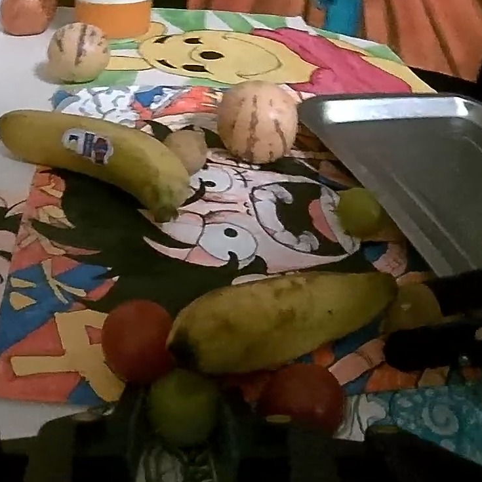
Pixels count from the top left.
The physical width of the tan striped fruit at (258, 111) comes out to 49 mm.
